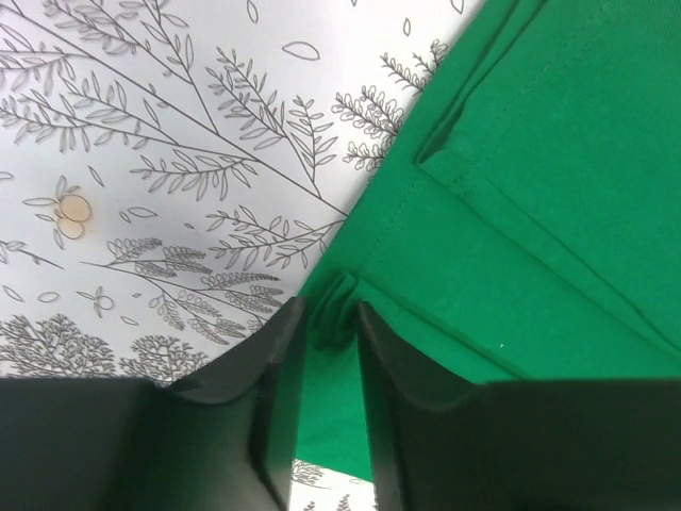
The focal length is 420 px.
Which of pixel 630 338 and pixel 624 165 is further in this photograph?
pixel 630 338

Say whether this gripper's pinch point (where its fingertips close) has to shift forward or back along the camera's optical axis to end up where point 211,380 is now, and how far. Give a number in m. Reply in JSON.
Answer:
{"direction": "back", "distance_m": 0.073}

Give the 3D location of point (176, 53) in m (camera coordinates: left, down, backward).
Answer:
(0.048, -0.063, -0.127)

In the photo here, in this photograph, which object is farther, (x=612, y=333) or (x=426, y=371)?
(x=612, y=333)

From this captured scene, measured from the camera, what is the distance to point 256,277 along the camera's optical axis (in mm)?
157

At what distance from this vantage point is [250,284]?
0.519 feet

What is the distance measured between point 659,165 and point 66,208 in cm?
21.0

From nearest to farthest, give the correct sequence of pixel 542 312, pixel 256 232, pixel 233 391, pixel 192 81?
pixel 233 391
pixel 192 81
pixel 256 232
pixel 542 312

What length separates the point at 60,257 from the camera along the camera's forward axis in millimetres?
147

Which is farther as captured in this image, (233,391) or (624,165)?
(624,165)

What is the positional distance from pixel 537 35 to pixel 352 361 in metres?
0.131

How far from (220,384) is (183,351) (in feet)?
0.335

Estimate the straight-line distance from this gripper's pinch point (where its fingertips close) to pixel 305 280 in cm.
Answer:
1.7

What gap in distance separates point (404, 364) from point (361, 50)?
98mm

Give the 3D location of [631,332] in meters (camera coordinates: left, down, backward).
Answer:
(-0.132, 0.032, -0.182)

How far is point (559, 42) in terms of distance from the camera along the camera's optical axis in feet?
0.424

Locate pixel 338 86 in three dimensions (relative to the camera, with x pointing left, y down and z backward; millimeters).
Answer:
(-2, -56, -134)

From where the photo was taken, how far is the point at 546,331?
0.177 metres

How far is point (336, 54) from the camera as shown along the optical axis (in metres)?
0.131

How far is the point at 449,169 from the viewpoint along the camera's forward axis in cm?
14.1

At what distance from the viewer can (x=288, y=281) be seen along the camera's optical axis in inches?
6.26

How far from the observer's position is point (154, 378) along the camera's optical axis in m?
0.170

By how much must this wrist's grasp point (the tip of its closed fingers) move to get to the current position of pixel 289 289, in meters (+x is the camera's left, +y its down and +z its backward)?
(0.015, -0.007, -0.011)

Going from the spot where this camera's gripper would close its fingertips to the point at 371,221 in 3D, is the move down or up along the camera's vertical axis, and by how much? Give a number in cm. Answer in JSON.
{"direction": "up", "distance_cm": 3.1}

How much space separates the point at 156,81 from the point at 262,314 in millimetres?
89

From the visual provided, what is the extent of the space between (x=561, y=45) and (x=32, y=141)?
0.171m

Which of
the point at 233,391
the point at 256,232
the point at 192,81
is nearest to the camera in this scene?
the point at 233,391
